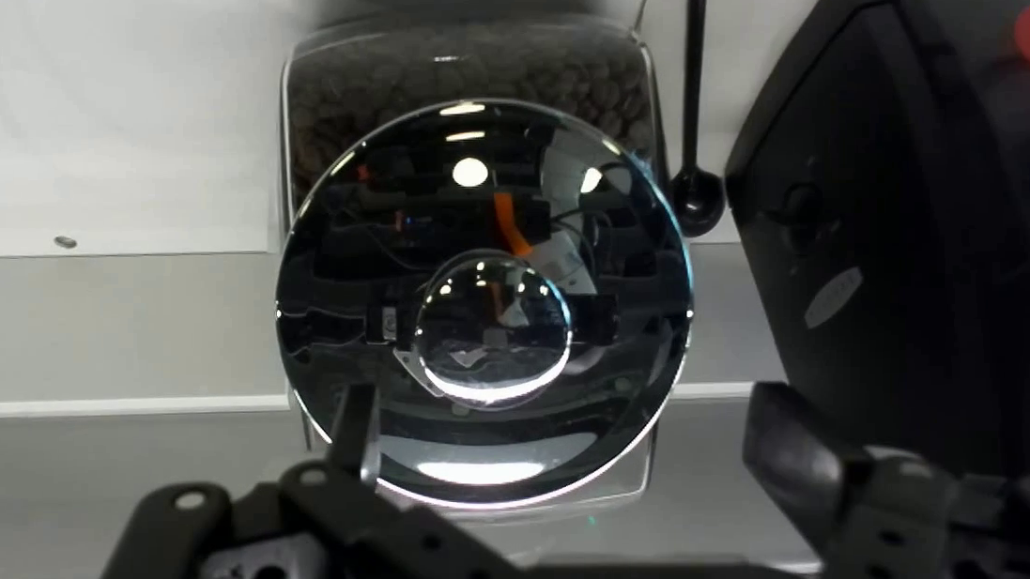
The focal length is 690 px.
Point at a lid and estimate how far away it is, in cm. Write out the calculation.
Position in the image: (485, 288)
Opposite edges: (277, 304), (691, 304)
Size in pixels = 691 − 277 = 414 px
True size ≈ 12.4 cm
Distance from the camera = focal length × true size ÷ size in pixels = 690 × 12.4 ÷ 414 = 20.7 cm
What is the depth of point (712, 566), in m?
0.096
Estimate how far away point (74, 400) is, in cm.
39.0
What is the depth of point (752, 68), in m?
0.326
